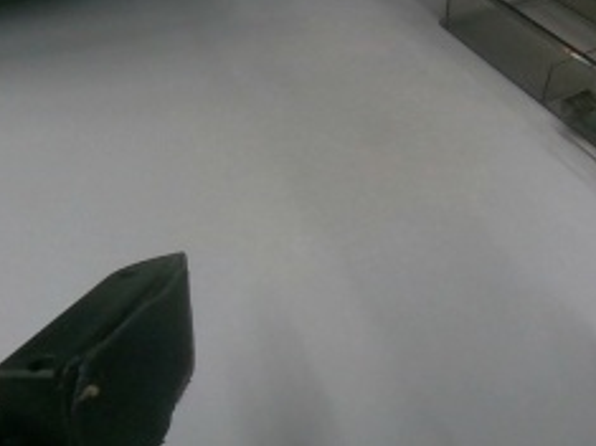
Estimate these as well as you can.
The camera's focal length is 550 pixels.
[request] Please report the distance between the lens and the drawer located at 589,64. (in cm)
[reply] Depth: 19.4cm.
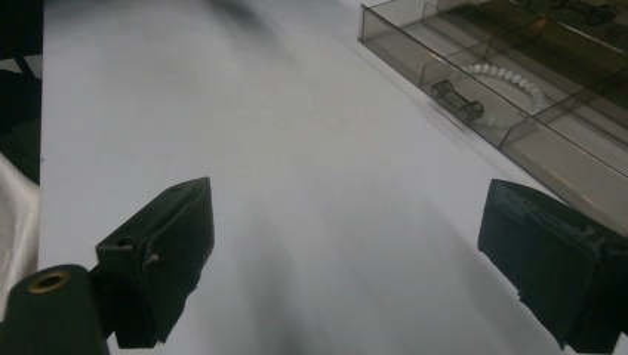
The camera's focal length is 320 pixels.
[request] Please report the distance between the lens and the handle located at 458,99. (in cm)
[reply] Depth: 19.8cm.
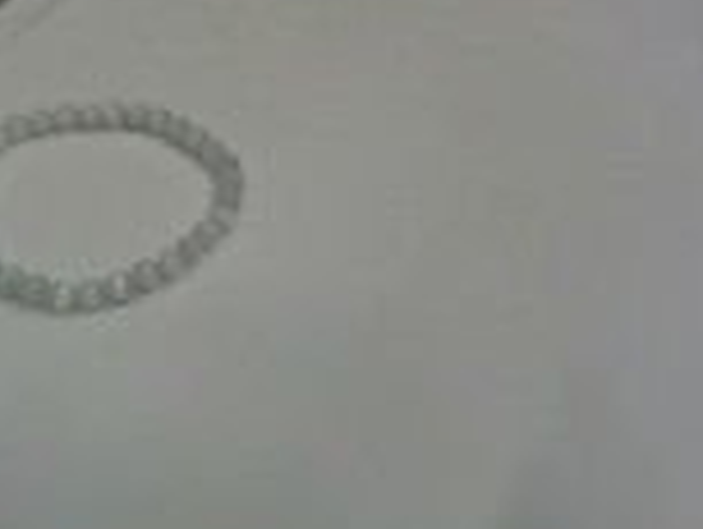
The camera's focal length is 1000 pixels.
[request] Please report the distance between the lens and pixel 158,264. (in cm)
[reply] Depth: 20.3cm.
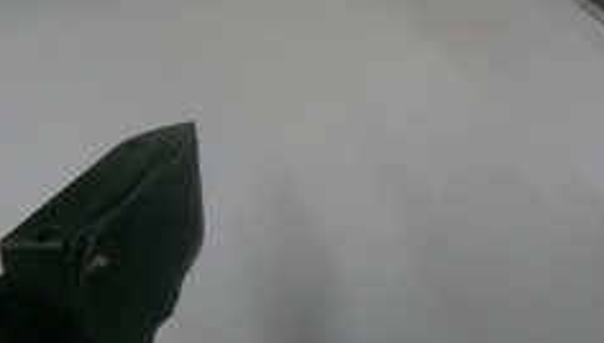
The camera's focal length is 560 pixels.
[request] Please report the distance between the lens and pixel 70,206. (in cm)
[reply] Depth: 7.2cm.
